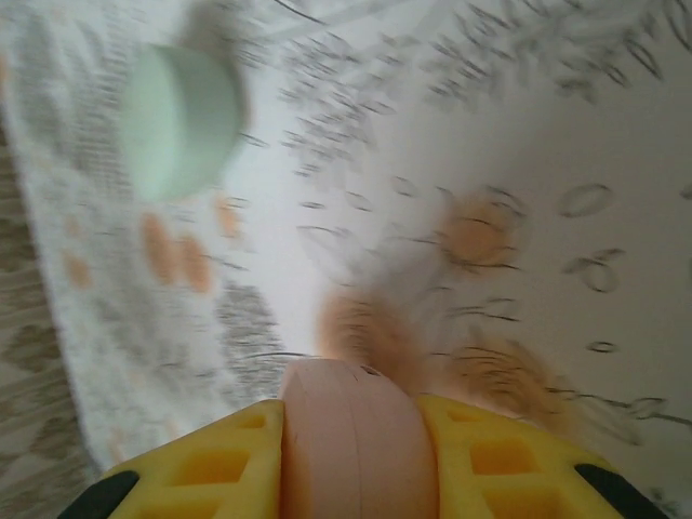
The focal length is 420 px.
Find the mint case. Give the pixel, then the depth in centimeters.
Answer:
(178, 119), 12.1 centimeters

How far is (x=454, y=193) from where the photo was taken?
0.092 metres

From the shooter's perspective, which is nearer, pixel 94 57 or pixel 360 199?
pixel 360 199

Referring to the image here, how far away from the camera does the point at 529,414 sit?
0.301 feet

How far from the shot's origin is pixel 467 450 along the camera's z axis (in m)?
0.070

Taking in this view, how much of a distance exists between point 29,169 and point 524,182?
1.583 feet

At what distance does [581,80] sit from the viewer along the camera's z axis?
0.071 metres

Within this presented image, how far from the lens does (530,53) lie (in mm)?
75

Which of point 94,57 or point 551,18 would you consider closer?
point 551,18

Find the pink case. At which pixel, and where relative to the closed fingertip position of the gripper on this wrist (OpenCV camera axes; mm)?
[351, 443], offset (-1, -4, -22)

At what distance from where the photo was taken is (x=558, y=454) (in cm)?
6.6

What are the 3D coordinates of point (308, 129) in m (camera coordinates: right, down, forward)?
(-0.011, -0.037, 0.120)

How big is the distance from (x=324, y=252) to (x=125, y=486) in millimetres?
80

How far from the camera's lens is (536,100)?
7.6cm

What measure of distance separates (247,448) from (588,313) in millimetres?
66

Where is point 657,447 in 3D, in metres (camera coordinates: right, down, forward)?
(0.056, 0.034, 0.075)

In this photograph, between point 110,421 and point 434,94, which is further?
point 110,421

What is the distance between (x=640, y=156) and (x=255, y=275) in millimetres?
124

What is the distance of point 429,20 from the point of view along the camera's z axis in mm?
87
